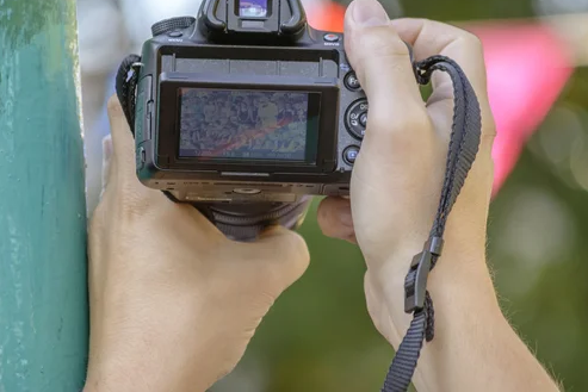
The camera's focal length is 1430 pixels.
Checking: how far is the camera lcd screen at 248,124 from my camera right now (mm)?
649 mm
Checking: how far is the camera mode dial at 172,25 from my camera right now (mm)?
697 mm
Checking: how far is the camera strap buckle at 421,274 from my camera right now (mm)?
612 mm
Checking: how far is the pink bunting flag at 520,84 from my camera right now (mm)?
1933 mm
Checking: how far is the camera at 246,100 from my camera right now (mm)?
644 mm
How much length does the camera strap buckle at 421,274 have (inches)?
1.4 in
